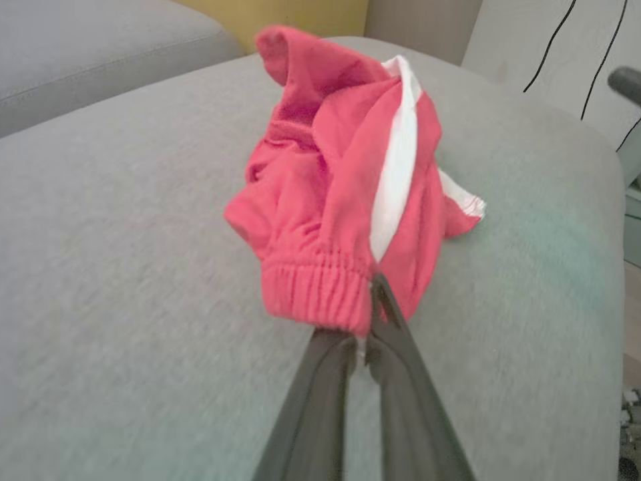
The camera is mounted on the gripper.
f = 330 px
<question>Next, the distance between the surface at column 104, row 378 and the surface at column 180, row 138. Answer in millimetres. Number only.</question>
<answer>190</answer>
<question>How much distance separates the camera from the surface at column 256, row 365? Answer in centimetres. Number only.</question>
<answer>15.2</answer>
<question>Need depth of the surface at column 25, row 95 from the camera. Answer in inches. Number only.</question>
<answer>16.5</answer>
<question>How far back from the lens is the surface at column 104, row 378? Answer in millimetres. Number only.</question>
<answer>143</answer>
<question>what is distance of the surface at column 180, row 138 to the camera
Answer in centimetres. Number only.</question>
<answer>27.3</answer>
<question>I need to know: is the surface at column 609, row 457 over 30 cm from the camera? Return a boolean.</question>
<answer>false</answer>
